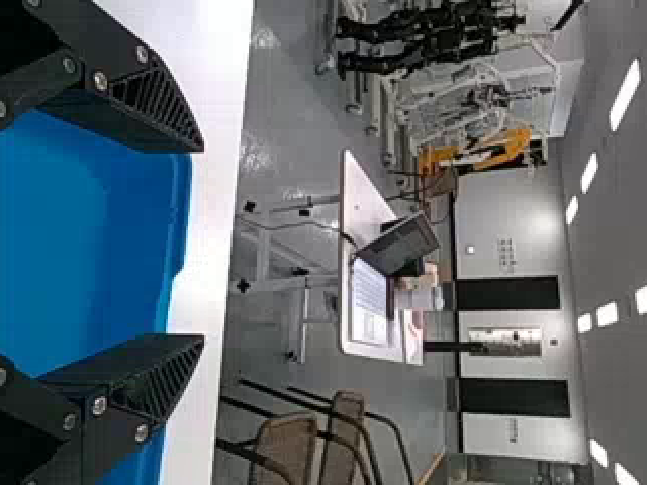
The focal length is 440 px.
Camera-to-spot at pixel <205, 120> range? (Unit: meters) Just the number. 0.57
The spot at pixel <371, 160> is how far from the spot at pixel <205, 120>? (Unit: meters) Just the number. 3.64
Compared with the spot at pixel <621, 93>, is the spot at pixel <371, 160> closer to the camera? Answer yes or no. Yes.
